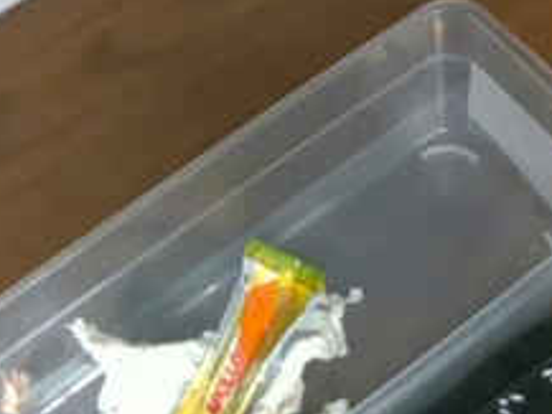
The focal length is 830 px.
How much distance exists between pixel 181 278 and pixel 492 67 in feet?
0.608

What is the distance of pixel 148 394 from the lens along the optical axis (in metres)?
0.415

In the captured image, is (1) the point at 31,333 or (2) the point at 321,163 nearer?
(1) the point at 31,333

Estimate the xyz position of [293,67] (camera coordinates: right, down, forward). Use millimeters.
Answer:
(12, -85, 506)

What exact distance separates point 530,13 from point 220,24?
0.194 metres

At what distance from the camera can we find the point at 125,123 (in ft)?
1.690

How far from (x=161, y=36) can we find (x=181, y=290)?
0.620 feet

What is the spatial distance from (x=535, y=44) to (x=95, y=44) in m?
0.278

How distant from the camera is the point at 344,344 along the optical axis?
1.347 feet

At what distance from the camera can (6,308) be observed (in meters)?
0.363

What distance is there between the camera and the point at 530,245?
0.418m

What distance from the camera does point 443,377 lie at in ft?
1.234

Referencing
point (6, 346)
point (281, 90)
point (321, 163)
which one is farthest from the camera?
point (281, 90)

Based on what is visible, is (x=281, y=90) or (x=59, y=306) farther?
(x=281, y=90)

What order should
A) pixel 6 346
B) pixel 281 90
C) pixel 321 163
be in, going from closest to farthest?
pixel 6 346 < pixel 321 163 < pixel 281 90

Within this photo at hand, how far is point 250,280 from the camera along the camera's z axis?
1.353 ft

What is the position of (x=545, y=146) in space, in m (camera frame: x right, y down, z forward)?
(0.128, -0.029, 0.382)

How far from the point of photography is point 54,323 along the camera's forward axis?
39.0cm

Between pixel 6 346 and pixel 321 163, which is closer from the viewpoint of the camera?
pixel 6 346

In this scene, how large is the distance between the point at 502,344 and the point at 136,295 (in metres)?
0.180

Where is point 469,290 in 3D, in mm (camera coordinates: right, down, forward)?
(99, 43, 415)

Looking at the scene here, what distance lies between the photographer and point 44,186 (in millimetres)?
508

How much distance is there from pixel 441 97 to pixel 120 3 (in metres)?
0.240
